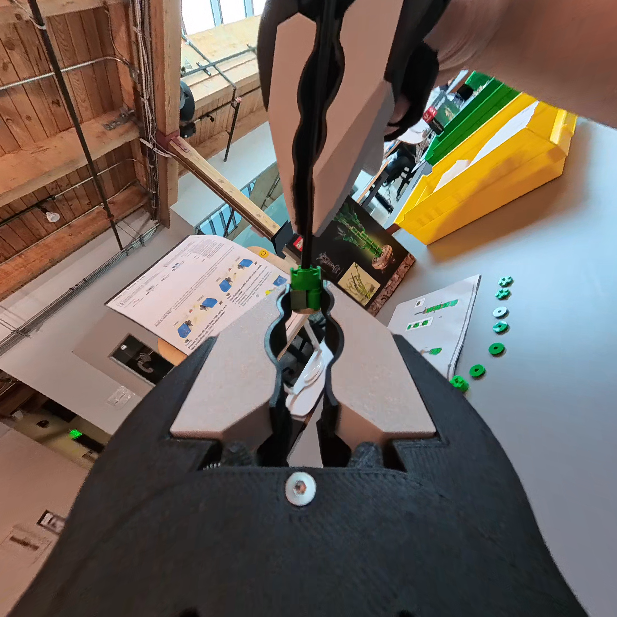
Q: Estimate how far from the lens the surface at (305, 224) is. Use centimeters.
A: 12.7 cm.
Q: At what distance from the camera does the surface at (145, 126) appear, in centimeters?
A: I'd say 301.9 cm.
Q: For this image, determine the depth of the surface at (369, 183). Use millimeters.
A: About 2820 mm from the camera.
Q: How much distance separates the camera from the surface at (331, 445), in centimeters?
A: Maybe 39.1 cm.
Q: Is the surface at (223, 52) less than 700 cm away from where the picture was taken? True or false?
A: True.
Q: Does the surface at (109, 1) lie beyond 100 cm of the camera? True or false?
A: True.
